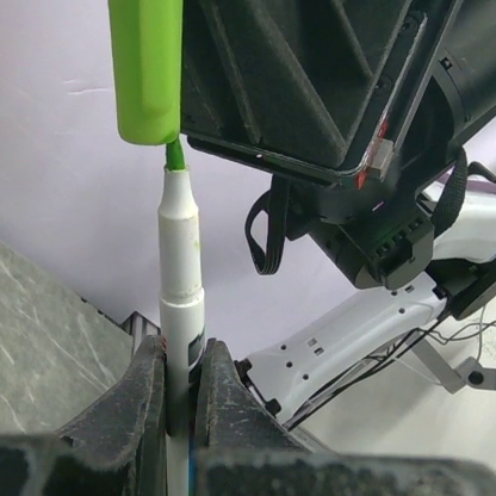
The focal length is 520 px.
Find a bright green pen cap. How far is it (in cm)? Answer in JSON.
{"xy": [142, 64], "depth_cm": 7.8}
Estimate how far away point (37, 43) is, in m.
0.593
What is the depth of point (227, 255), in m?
0.738
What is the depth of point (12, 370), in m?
0.487
